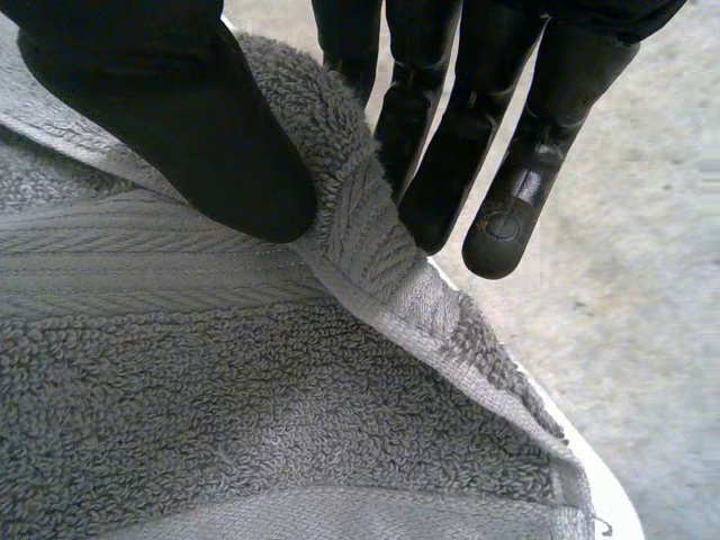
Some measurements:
Could you estimate how far pixel 698,449 is from the camera? Report lengths in cm. Reply in plain English.
Answer:
The range from the camera to pixel 698,449 is 53.2 cm.
Could you estimate how far pixel 656,222 is from the camera? Report lengths in cm. Reply in plain English.
Answer:
The range from the camera to pixel 656,222 is 50.3 cm.
Could you estimate how far pixel 569,252 is from the camera? Report lengths in cm. Reply in plain English.
Answer:
The range from the camera to pixel 569,252 is 54.5 cm.
Could you estimate how far pixel 532,282 is from the camera? Report lengths in cm. Reply in plain English.
Answer:
The range from the camera to pixel 532,282 is 56.9 cm.
